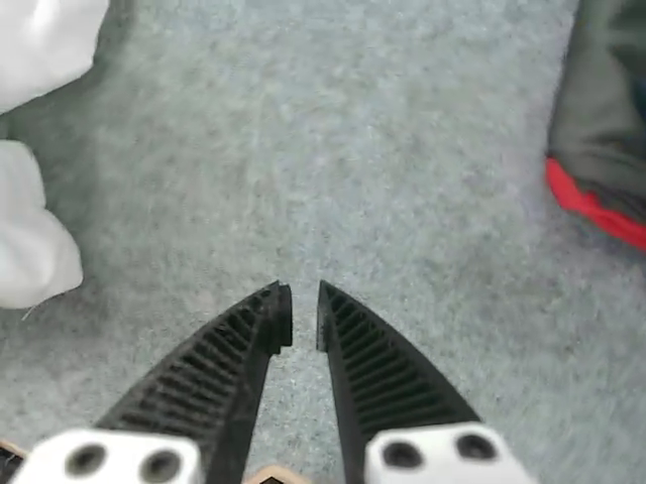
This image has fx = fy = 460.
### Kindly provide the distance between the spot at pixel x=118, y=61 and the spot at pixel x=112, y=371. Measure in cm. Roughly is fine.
15 centimetres

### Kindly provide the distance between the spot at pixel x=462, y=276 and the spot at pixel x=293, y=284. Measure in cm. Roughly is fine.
8 centimetres

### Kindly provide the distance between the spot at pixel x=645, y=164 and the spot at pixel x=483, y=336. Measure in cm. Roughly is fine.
10 centimetres

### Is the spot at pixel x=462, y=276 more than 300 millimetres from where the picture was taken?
no

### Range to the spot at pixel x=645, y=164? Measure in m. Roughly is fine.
0.17 metres

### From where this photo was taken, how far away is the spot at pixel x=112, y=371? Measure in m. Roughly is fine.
0.22 metres

